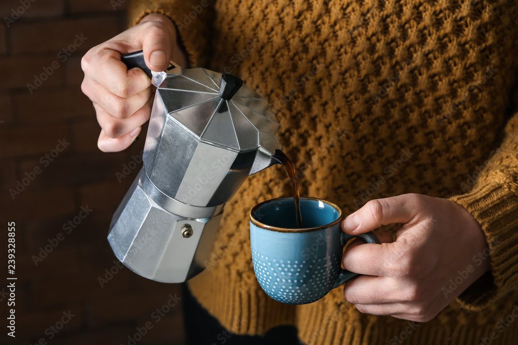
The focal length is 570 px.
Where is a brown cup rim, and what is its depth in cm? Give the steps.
Pixel: (294, 229)
Edge pixels: (249, 217), (342, 215)
Apparent span = sqrt((342 - 249)**2 + (217 - 215)**2) = 93 px
Real span ~ 7.5 cm
Depth = focal length * real span / apparent span = 570 * 7.5 / 93 = 46.0 cm
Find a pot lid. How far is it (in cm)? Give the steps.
Pixel: (219, 110)
Edge pixels: (161, 83), (280, 146)
Apparent span = sqrt((280 - 161)**2 + (146 - 83)**2) = 135 px
Real span ~ 10.9 cm
Depth = focal length * real span / apparent span = 570 * 10.9 / 135 = 46.0 cm
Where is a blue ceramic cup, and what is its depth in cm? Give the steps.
Pixel: (299, 249)
Edge pixels: (271, 199), (326, 294)
Apparent span = sqrt((326 - 271)**2 + (294 - 199)**2) = 110 px
Real span ~ 9.1 cm
Depth = focal length * real span / apparent span = 570 * 9.1 / 110 = 47.2 cm
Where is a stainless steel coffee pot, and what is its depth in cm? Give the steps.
Pixel: (190, 168)
Edge pixels: (146, 277), (227, 74)
Apparent span = sqrt((227 - 146)**2 + (277 - 74)**2) = 219 px
Real span ~ 18.6 cm
Depth = focal length * real span / apparent span = 570 * 18.6 / 219 = 48.4 cm
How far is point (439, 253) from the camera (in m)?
0.474
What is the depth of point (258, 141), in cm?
45.6
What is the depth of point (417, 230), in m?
0.466
